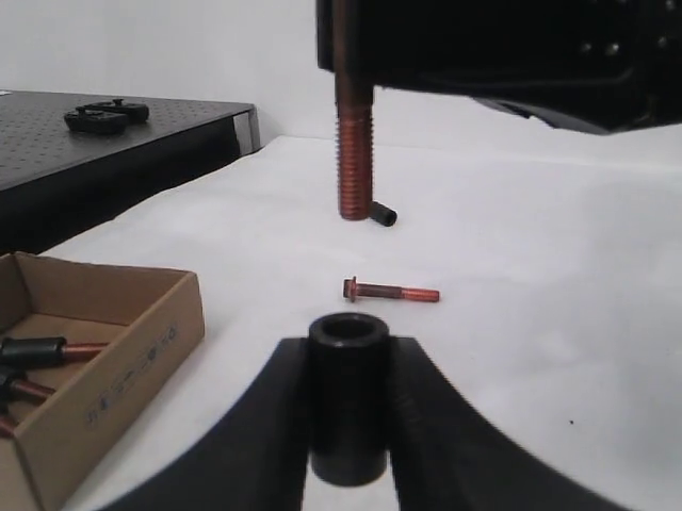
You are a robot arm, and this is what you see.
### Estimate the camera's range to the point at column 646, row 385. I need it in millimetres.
314 millimetres

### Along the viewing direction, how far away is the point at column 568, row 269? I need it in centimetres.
44.7 centimetres

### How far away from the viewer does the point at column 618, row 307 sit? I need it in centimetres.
39.2 centimetres

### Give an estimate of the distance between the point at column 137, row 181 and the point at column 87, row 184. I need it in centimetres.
7.3 centimetres

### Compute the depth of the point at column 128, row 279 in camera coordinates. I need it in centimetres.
36.8 centimetres

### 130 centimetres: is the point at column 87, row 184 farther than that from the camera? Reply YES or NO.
NO

